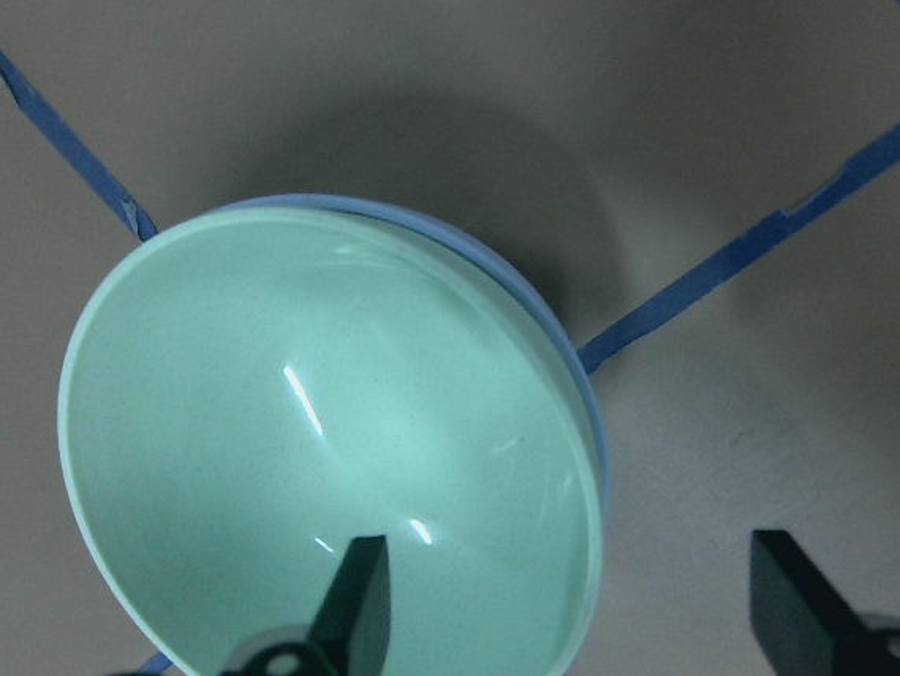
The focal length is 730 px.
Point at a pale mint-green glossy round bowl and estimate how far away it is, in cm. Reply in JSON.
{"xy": [294, 382], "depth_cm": 25.5}
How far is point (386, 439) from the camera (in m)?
0.26
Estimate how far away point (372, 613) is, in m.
0.13
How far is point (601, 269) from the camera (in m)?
0.24
